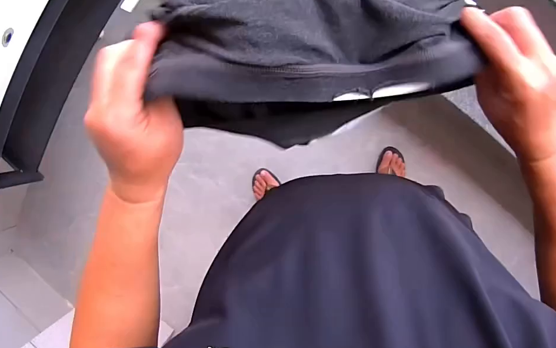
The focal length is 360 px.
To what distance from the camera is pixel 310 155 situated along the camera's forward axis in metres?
1.31

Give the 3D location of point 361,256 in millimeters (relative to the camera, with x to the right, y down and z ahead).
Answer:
(59, 57, 245)

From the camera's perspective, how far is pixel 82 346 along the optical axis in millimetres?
301

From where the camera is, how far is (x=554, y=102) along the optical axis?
0.758ft

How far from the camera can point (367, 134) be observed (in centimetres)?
131.6

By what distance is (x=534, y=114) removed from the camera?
0.24 meters

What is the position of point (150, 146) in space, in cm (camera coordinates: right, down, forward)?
(-9.8, -2.3, 26.8)

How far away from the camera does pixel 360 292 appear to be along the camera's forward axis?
0.22 m

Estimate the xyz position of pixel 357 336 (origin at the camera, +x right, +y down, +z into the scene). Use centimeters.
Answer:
(4.6, 9.3, 19.2)

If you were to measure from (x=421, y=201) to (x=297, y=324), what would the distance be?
0.500ft

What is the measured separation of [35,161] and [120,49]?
3.236ft

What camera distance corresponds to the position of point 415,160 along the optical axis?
128.0 cm

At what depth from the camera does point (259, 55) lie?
207mm

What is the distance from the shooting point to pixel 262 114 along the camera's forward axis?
0.961ft
